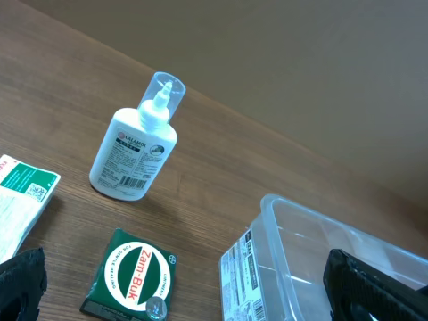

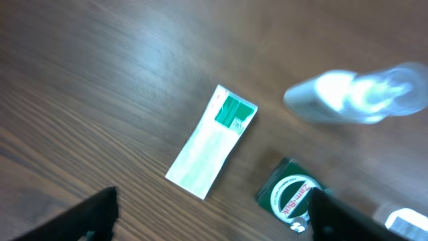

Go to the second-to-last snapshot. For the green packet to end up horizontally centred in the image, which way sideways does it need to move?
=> right
